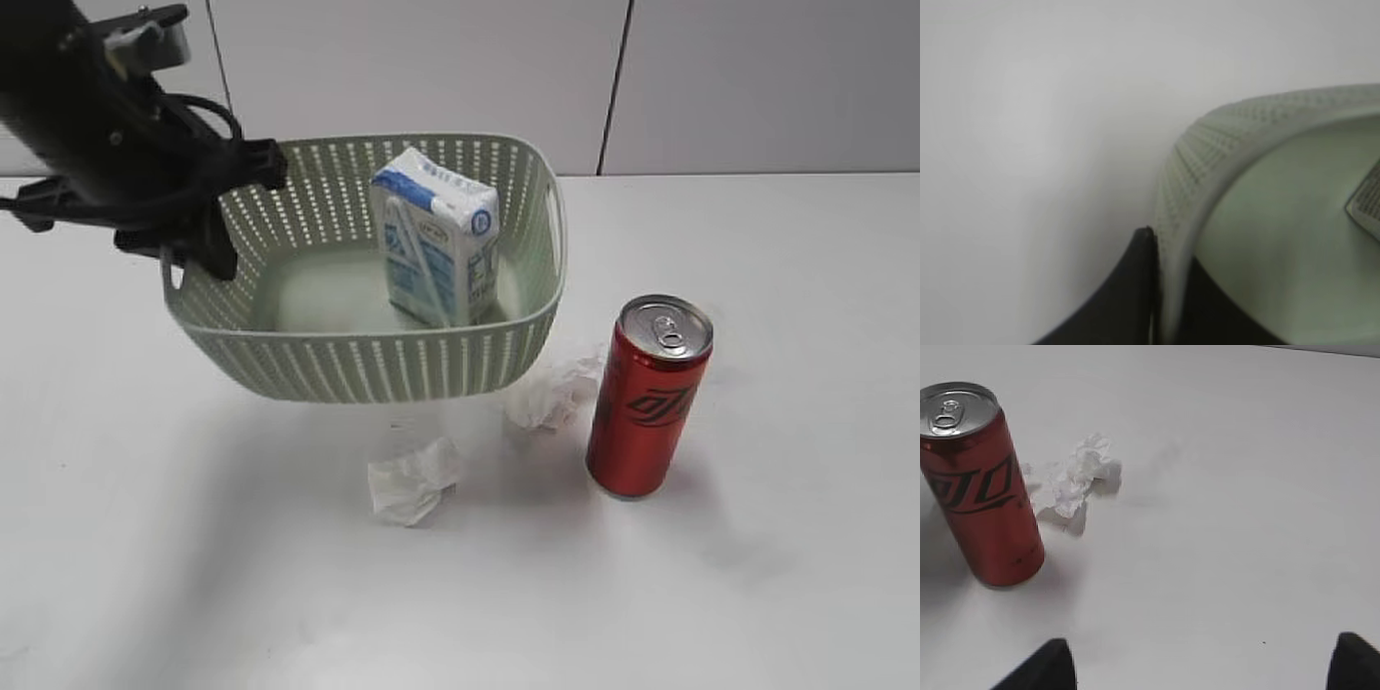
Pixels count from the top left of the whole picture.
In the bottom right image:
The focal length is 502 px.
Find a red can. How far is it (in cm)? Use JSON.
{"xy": [974, 483], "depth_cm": 30.3}
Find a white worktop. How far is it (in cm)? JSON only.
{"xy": [1291, 530], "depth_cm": 44.1}
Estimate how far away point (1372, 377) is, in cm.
61.6
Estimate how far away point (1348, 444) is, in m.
0.53
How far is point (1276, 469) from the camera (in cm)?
49.4
